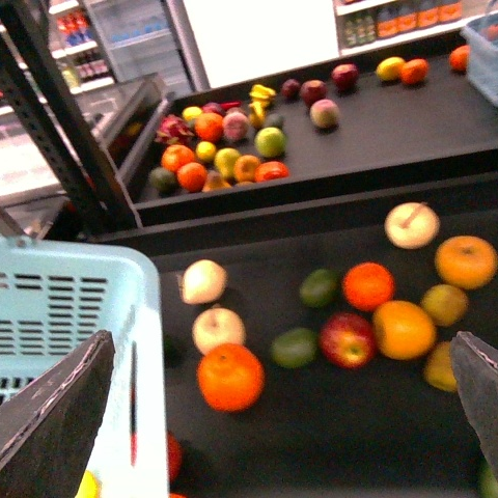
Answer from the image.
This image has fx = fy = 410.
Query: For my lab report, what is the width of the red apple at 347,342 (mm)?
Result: It measures about 84 millimetres.
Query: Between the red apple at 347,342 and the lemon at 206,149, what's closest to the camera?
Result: Pretty sure it's the red apple.
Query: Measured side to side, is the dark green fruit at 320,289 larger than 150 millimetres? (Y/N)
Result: N
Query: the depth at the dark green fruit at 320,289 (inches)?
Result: Depth: 28.9 inches.
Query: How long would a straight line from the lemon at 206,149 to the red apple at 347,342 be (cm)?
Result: I'd say 99.2 centimetres.
